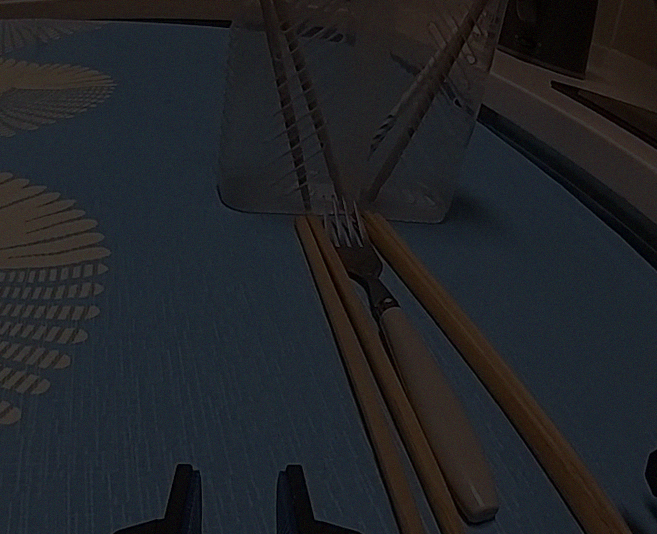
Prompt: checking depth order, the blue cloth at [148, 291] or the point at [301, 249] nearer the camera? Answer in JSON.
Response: {"value": "blue cloth at [148, 291]"}

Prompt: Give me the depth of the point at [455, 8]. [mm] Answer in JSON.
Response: {"value_mm": 284}

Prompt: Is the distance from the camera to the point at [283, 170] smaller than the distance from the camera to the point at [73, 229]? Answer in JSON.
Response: {"value": false}

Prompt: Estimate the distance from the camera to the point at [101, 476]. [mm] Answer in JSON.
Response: {"value_mm": 153}

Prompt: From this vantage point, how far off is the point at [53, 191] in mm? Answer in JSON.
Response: {"value_mm": 296}

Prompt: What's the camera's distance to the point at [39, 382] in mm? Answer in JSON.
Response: {"value_mm": 179}

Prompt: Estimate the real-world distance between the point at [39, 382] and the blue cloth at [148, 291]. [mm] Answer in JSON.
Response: {"value_mm": 67}

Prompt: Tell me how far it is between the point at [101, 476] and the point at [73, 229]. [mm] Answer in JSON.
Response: {"value_mm": 151}

